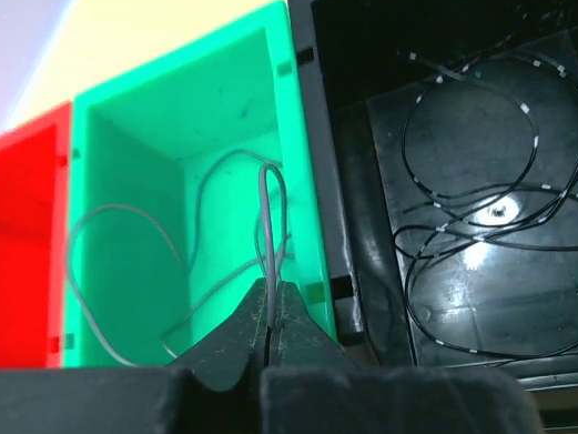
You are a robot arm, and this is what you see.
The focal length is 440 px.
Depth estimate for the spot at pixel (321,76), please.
approximately 16.3 centimetres
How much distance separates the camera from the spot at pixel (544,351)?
approximately 17.1 centimetres
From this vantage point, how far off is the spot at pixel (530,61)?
approximately 20.4 centimetres
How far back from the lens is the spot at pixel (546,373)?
approximately 16.6 centimetres
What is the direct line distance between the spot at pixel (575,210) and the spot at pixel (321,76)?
approximately 12.1 centimetres
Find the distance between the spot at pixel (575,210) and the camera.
approximately 18.1 centimetres
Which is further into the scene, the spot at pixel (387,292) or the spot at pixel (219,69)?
the spot at pixel (219,69)
